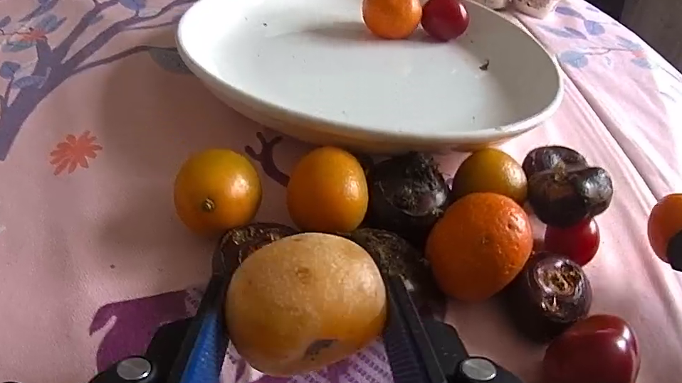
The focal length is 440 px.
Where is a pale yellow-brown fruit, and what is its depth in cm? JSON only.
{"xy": [306, 301], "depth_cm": 9.8}
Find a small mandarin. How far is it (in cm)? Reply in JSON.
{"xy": [391, 12], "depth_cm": 30.3}
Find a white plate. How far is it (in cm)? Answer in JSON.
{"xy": [311, 81], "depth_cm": 27.0}
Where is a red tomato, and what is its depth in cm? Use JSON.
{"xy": [444, 17], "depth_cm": 31.2}
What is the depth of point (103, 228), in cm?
18.7
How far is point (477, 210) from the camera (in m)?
0.154
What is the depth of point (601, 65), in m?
0.343
